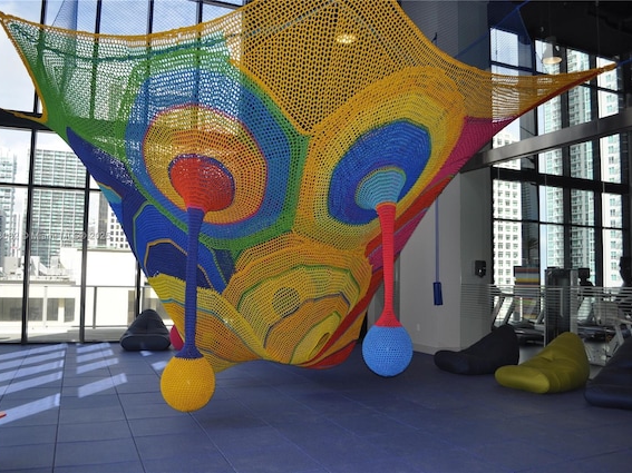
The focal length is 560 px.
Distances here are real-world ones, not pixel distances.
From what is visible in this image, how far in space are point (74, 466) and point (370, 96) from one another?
104 inches

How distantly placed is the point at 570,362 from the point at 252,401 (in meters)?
3.20

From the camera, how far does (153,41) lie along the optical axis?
2947 mm

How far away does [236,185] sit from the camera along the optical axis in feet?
11.4

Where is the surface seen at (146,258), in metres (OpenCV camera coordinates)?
(-1.27, 0.17, 4.23)

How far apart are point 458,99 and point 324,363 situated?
2669mm

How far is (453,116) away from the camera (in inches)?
142

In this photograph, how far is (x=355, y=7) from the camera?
275cm

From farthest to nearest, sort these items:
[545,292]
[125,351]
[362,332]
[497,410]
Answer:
[362,332] → [125,351] → [545,292] → [497,410]

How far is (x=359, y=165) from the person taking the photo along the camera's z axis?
3469 millimetres

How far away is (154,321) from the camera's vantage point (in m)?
8.43

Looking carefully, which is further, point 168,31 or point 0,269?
point 0,269

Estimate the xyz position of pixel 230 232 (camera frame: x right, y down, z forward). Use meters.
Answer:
(-0.60, -0.03, 3.90)

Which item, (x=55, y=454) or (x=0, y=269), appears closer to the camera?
(x=55, y=454)

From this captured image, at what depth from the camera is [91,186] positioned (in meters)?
8.98

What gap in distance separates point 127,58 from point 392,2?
1435 mm

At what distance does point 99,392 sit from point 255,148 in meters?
3.12

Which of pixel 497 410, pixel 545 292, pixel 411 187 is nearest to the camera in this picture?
pixel 411 187

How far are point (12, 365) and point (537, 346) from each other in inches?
247

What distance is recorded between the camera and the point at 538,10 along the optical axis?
675cm

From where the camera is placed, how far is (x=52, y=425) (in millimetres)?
3972

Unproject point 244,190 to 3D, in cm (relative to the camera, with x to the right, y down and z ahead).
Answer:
(-45, -29, 353)

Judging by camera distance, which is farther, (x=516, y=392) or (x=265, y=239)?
(x=516, y=392)
